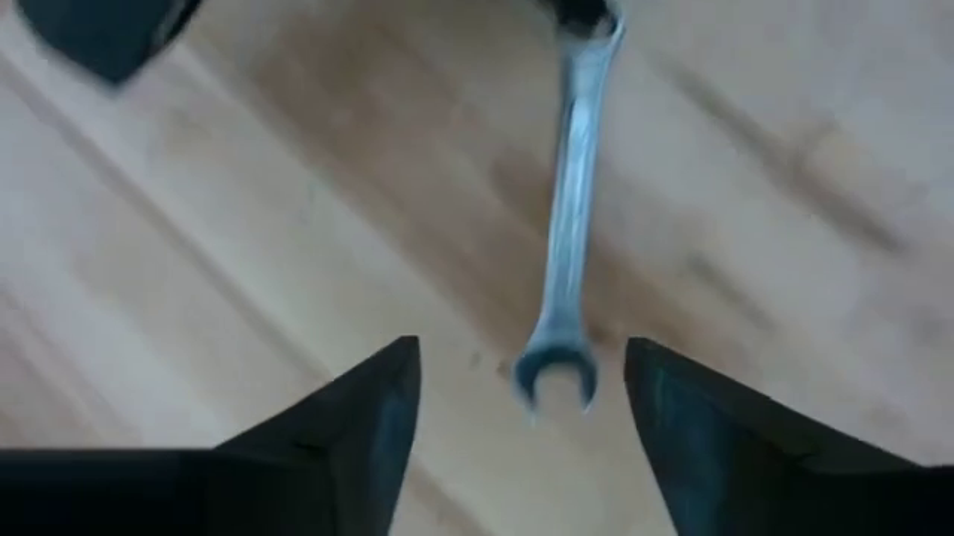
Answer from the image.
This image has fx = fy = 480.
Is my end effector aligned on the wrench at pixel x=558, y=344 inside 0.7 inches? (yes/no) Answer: No
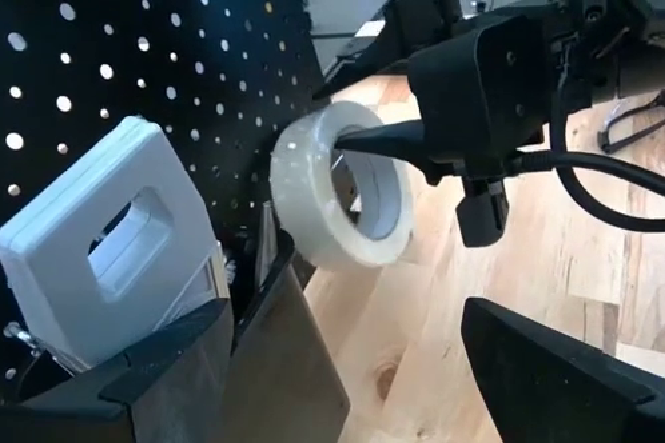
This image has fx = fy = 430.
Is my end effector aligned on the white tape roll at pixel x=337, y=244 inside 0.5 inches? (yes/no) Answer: No
